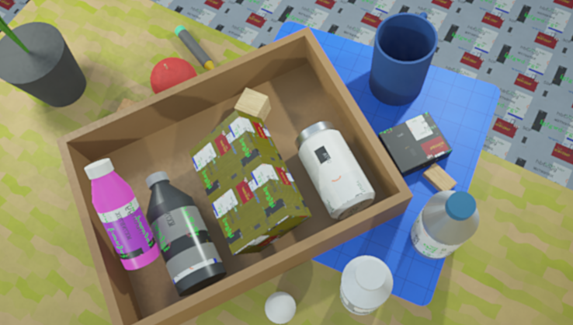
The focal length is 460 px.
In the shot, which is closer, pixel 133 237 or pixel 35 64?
pixel 133 237

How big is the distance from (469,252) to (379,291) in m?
0.206

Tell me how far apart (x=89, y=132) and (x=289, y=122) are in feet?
0.952

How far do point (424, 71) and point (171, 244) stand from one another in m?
0.414

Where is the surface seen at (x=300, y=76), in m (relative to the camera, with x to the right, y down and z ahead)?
(0.022, -0.139, 0.741)

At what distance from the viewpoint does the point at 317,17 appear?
1721 millimetres

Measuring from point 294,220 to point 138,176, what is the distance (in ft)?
0.888

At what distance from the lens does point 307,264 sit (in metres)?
0.628

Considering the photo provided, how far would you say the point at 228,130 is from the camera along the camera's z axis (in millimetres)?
616

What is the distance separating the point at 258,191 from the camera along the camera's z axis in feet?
1.897

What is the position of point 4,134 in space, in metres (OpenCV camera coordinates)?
(-0.460, -0.045, 0.754)

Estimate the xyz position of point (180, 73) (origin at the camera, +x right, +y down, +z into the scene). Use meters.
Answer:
(-0.159, -0.134, 0.693)

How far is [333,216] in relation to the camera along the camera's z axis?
61.1 centimetres

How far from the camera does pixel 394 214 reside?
0.626m

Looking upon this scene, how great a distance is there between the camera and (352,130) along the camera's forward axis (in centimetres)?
66.8

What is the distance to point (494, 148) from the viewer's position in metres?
1.459

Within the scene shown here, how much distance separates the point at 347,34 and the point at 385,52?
1.018 meters

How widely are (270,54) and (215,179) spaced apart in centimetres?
21.0

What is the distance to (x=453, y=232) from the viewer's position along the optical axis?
1.664 ft
